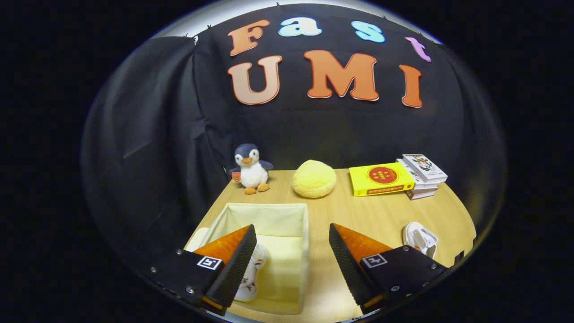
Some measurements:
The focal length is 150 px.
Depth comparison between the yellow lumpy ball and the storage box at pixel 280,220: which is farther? The yellow lumpy ball.
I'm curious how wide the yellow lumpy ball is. 15.7 cm.
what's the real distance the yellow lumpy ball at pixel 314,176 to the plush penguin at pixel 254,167 24.6 cm.
